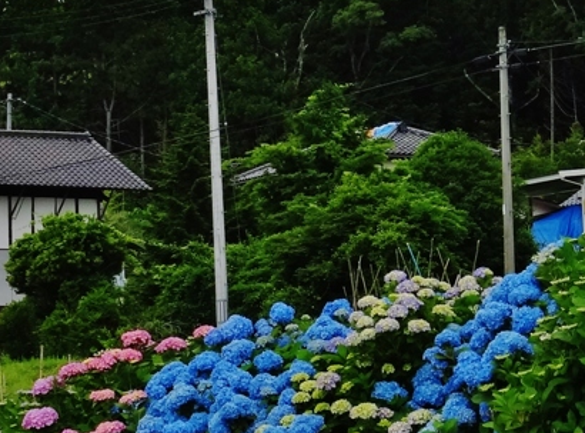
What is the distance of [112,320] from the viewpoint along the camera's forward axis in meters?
26.3

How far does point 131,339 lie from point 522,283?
211cm

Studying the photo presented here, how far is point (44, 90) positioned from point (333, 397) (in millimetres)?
50835

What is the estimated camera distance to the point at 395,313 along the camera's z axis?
530 cm

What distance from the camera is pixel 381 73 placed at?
5124 centimetres

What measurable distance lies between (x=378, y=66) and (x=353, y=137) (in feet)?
83.2

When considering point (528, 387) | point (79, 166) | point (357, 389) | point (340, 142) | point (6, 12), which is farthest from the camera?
point (6, 12)

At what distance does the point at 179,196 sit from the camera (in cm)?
3039

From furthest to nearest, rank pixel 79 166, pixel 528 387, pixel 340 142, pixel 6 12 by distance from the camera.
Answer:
pixel 6 12 > pixel 79 166 > pixel 340 142 > pixel 528 387

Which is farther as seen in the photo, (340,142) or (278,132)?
(278,132)

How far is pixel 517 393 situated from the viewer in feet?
14.5

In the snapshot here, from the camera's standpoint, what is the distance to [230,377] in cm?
561

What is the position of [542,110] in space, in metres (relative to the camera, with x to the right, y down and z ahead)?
(8.97, -3.80, 51.62)

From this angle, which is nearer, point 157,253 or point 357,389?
point 357,389

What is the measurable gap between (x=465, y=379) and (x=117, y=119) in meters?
51.0

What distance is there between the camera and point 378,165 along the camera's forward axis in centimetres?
2531

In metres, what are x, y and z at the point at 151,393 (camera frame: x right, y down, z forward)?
(-0.57, 0.72, 5.87)

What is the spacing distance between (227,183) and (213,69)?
494 inches

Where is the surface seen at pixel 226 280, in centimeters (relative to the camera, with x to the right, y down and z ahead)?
(-96, 92, 2064)

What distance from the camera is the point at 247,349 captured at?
5.80 metres

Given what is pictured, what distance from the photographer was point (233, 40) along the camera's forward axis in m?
51.5

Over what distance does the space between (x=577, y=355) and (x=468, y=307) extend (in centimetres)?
120

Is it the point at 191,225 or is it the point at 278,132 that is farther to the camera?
the point at 278,132
